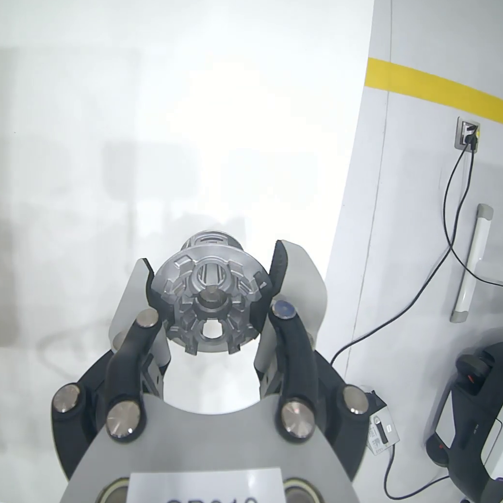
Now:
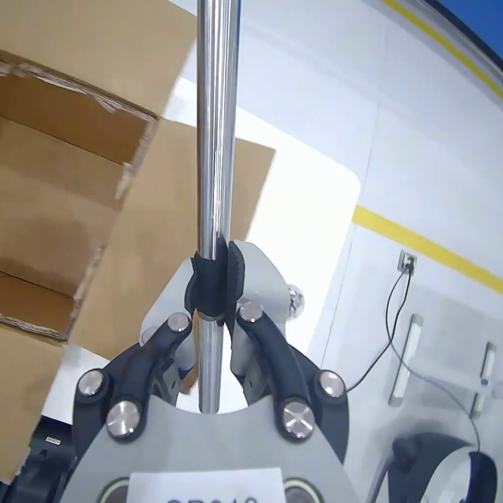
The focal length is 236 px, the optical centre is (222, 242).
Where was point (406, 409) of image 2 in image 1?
[472, 322]
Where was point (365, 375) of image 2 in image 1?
[419, 293]
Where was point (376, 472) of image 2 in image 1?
[437, 394]
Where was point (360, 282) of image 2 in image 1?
[403, 178]
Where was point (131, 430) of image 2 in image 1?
on the gripper
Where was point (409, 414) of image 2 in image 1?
[476, 326]
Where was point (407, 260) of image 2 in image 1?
[467, 131]
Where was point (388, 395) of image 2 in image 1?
[450, 311]
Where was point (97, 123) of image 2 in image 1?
out of view
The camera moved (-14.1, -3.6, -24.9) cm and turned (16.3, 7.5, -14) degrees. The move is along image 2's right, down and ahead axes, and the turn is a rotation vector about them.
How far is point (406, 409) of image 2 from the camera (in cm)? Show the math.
In image 1: (472, 322)
Lens distortion: too large to triangulate
Depth by eye ≈ 107.2 cm
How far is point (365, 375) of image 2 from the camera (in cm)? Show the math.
In image 1: (419, 293)
Lens distortion: too large to triangulate
Depth by eye ≈ 104.3 cm
